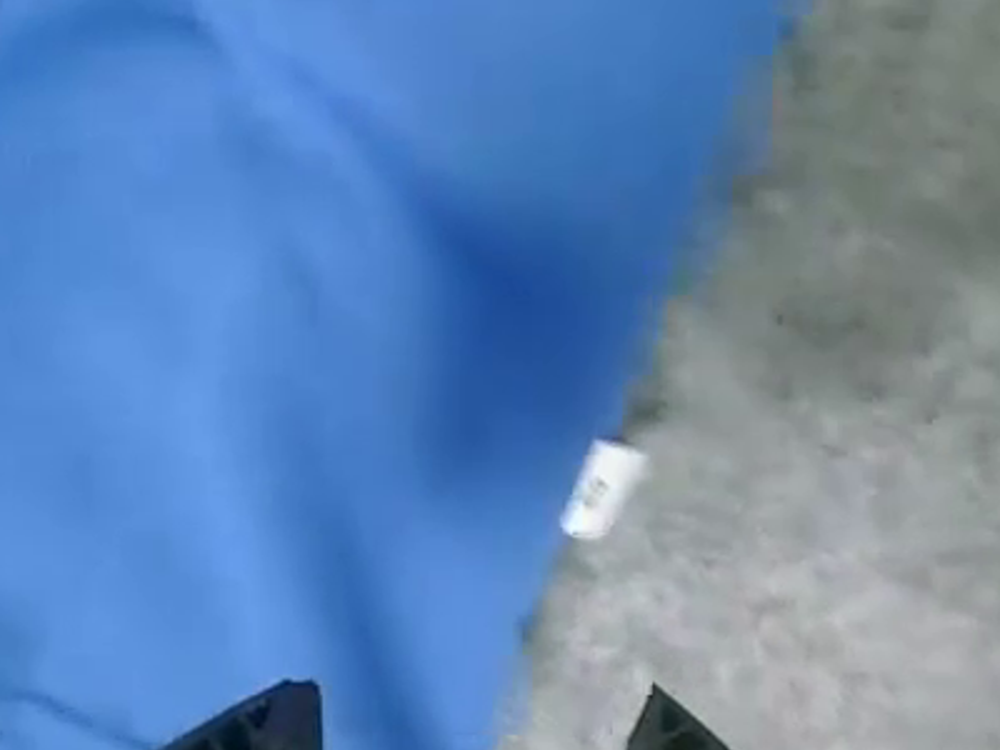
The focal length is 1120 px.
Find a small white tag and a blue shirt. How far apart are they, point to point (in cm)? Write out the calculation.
Small white tag: pixel (596, 486), depth ≈ 17.5 cm
Blue shirt: pixel (126, 311), depth ≈ 17.7 cm
Difference across the image ≈ 7.9 cm
Depth difference = 17.7 - 17.5 = 0.2 cm
Straight-line distance = sqrt(difference across the image^2 + depth difference^2) = sqrt(7.9^2 + 0.2^2) = 7.9 cm
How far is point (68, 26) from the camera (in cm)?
16.9
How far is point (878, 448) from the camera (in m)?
0.169
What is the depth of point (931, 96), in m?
0.158
